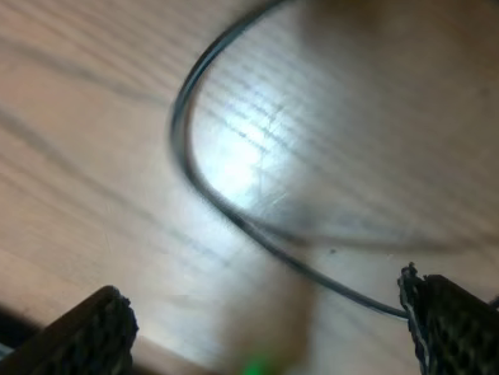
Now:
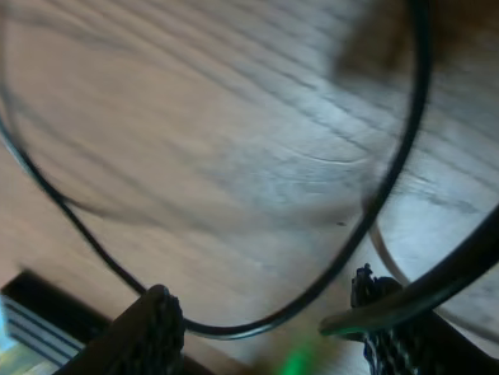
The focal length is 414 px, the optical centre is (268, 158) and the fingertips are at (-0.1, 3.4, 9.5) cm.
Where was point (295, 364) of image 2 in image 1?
[254, 373]
